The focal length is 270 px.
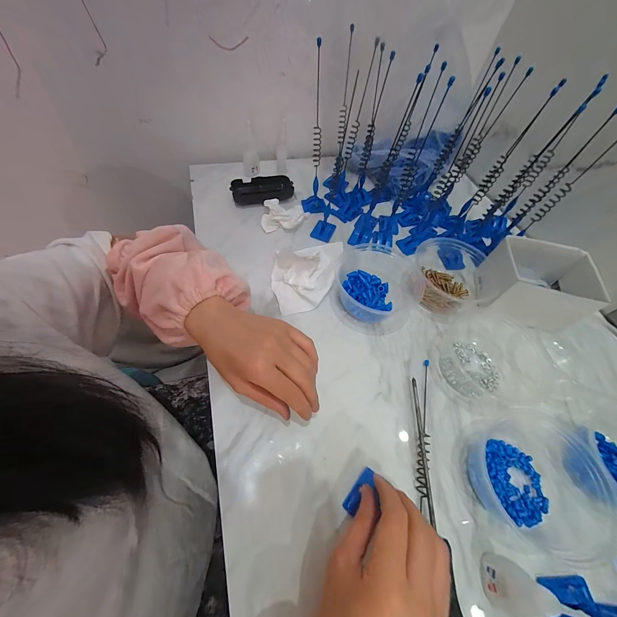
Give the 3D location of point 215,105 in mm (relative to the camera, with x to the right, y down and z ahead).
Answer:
(-221, -482, 635)

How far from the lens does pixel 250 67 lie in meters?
0.469

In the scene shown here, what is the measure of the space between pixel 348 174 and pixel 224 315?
0.424 m

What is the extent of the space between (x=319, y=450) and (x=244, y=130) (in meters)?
0.519

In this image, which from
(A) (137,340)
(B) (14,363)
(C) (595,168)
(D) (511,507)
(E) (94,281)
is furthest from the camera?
(A) (137,340)

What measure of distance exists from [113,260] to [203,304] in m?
0.134

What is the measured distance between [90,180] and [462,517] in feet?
2.670

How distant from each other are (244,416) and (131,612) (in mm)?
167

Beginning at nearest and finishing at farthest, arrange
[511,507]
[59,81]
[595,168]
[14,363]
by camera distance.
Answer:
1. [14,363]
2. [511,507]
3. [59,81]
4. [595,168]

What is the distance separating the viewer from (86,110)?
1.333 feet

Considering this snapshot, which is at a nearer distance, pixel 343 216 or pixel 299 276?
pixel 299 276

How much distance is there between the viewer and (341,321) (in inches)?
14.66

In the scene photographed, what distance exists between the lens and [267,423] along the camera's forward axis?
0.295 meters

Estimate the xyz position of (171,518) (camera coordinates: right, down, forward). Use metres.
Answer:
(-0.152, 0.233, 0.297)

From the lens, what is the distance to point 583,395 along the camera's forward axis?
0.337 m

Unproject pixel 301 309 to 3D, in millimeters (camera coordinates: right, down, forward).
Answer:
(-10, 2, 374)

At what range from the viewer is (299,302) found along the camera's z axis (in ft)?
1.239

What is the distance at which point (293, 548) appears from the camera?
238 mm

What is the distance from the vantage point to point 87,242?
0.307m

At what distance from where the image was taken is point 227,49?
1.375ft

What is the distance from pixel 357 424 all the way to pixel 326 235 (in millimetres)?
296

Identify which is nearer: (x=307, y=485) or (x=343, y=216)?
(x=307, y=485)

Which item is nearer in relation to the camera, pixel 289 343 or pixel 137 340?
pixel 289 343
